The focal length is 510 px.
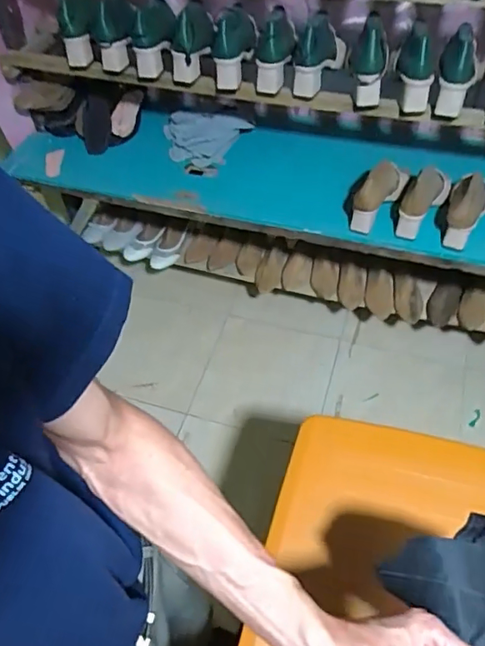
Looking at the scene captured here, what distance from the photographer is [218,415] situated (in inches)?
64.83

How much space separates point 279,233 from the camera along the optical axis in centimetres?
122.3

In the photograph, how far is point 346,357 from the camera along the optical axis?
1745mm

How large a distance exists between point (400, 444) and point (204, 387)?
1.05 meters

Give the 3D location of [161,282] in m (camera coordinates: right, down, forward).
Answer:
(-0.312, -0.155, 1.945)

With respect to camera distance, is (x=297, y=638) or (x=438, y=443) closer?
(x=297, y=638)

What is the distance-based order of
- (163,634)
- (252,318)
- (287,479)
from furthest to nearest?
(252,318) > (287,479) > (163,634)

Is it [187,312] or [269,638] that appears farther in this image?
[187,312]

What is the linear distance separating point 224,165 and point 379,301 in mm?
607

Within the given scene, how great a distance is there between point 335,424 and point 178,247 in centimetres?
105.9

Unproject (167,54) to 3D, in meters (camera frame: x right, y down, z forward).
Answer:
(-0.172, -0.615, 1.158)

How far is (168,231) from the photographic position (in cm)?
165.9

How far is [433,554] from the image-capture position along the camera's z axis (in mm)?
440

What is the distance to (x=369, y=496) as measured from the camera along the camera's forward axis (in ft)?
2.29

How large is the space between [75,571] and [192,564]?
0.322ft

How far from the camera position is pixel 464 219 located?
1050 millimetres

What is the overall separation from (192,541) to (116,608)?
91 millimetres

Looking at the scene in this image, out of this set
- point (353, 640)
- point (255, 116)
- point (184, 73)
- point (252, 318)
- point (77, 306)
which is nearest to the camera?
point (77, 306)

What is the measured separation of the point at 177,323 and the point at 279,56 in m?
1.04

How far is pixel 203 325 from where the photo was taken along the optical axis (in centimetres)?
187.1

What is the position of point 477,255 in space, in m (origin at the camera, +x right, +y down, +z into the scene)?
(0.515, -0.149, 1.111)

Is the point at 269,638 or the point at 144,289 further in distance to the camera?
the point at 144,289

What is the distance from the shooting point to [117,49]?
3.687 ft
